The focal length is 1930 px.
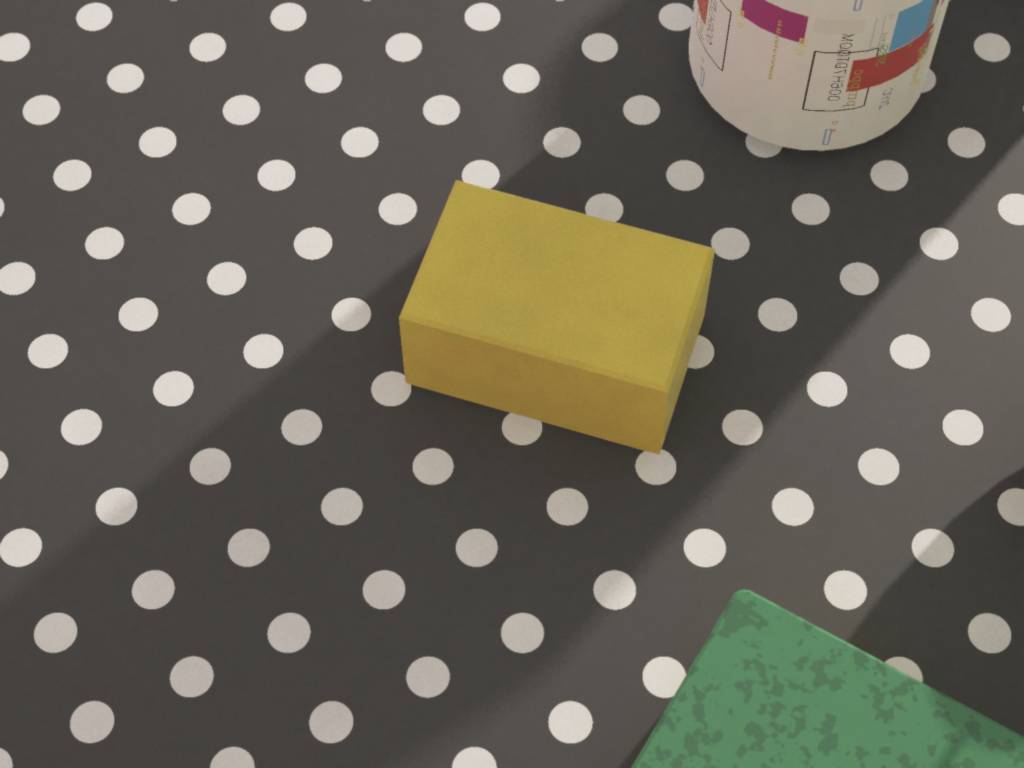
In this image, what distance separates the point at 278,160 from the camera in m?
0.522

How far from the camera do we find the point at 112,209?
514 millimetres

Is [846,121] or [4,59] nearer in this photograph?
[846,121]

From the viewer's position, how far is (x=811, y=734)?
414 mm

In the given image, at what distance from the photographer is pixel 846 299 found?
50.0 cm

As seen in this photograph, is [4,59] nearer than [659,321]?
No

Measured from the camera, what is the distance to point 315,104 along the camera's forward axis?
1.743 ft

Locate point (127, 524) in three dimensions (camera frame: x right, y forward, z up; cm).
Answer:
(-9.3, 46.8, -3.4)

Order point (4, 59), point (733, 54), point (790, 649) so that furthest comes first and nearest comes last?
point (4, 59) > point (733, 54) > point (790, 649)

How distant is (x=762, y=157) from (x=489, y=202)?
8.9 centimetres

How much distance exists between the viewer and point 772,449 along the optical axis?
47.8 cm

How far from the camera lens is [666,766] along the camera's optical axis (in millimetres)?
410

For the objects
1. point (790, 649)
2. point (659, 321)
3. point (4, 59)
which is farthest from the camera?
point (4, 59)

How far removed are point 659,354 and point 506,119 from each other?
0.349 feet

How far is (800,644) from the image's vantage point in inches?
16.70

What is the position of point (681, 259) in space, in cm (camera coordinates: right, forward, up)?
(4.1, 46.6, 3.0)

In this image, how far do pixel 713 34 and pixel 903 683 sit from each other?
0.589 ft

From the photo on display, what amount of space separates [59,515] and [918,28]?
0.802ft

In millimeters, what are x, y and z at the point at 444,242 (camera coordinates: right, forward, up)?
(-16, 469, 34)

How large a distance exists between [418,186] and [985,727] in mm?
207

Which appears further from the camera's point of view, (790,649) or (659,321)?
(659,321)

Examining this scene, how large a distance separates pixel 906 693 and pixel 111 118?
0.264 meters

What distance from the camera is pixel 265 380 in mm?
488
